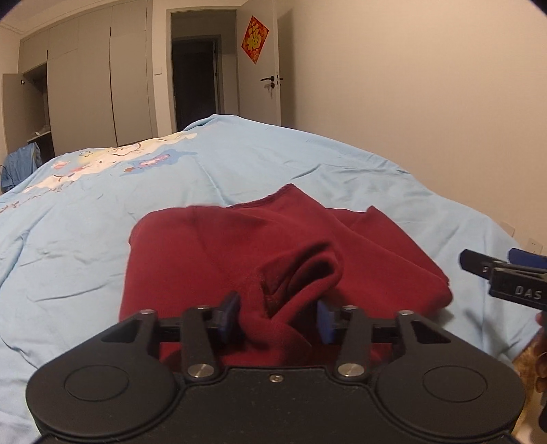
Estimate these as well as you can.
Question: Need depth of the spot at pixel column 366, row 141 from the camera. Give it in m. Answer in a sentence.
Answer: Looking through the camera, the spot at pixel column 366, row 141 is about 1.769m away.

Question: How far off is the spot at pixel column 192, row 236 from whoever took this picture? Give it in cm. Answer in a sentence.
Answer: The distance between the lens and the spot at pixel column 192, row 236 is 24.0cm.

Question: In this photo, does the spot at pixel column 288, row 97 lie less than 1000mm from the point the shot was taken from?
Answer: No.

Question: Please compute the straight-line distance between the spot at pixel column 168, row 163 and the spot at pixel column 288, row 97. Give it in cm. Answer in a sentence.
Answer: Measured point to point, the spot at pixel column 168, row 163 and the spot at pixel column 288, row 97 are 226.0cm apart.

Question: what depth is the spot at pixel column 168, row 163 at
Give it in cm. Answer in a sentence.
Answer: From the viewpoint of this photo, the spot at pixel column 168, row 163 is 71.0cm away.

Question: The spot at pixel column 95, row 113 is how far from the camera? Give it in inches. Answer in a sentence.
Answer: Seen from the camera, the spot at pixel column 95, row 113 lies at a depth of 79.4in.

